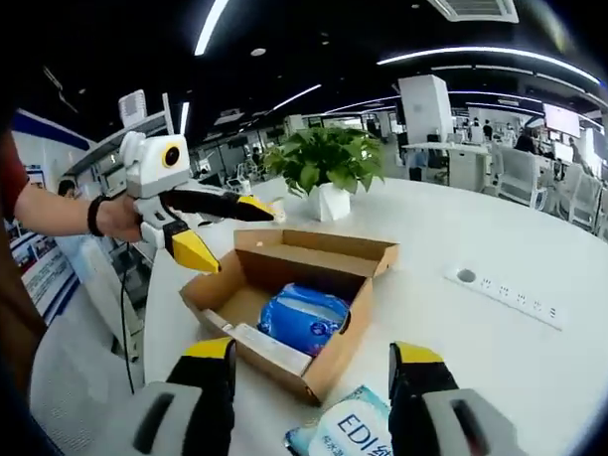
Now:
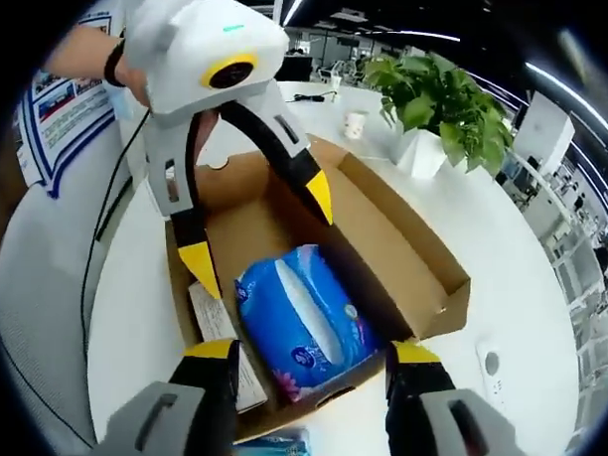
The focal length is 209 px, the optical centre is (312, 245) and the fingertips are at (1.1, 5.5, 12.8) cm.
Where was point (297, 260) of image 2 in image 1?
[286, 292]
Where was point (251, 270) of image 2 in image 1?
[264, 310]
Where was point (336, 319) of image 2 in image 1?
[324, 302]
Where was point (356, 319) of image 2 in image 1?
[334, 297]
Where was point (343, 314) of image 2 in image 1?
[326, 298]
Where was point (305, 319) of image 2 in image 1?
[308, 311]
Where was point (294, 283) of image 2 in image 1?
[291, 301]
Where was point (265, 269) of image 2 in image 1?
[271, 305]
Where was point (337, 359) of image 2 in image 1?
[337, 317]
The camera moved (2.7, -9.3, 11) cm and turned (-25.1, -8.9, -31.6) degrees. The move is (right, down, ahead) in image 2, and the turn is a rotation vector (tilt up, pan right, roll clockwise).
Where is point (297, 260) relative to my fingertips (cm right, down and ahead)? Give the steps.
Match in image 1: (286, 292)
Lens distortion: small
Corrected for the turn = (286, 292) rotated by (25.1, 8.9, 31.6) degrees = (322, 192)
Disparity in y = 192 - 260 = -68 px
Pixels from centre = 192 - 245 = -53 px
Depth = (focal length · move down - pixels from centre · move ahead) / disparity = (209 · (-9.3) - (-53) · 11) / (-68) = (-1943.7 - (-583)) / (-68) = -1360.7 / (-68) = 20.0 cm
Right of the camera = (x - centre x) · depth / focal length = (297 - 312) · 20.0 / 209 = -1.4 cm
Down from the camera = (y - centre y) · depth / focal length = (260 - 245) · 20.0 / 209 = 1.4 cm
From the fingertips = (right, down, depth) - fingertips = (-1.4, 1.4, 20.0) - (1.1, 5.5, 12.8) = (-2.5, -4.1, 7.2) cm
Between the fingers? no
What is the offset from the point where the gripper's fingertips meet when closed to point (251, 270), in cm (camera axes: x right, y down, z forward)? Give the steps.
Match in image 1: (264, 310)
Lens distortion: small
Corrected for the turn = (264, 310) rotated by (25.1, 8.9, 31.6) degrees = (295, 195)
Disparity in y = 195 - 270 = -75 px
Pixels from centre = 195 - 245 = -50 px
Depth = (focal length · move down - pixels from centre · move ahead) / disparity = (209 · (-9.3) - (-50) · 11) / (-75) = (-1943.7 - (-550)) / (-75) = -1393.7 / (-75) = 18.6 cm
Right of the camera = (x - centre x) · depth / focal length = (251 - 312) · 18.6 / 209 = -5.4 cm
Down from the camera = (y - centre y) · depth / focal length = (270 - 245) · 18.6 / 209 = 2.2 cm
From the fingertips = (right, down, depth) - fingertips = (-5.4, 2.2, 18.6) - (1.1, 5.5, 12.8) = (-6.5, -3.3, 5.8) cm
Between the fingers? no
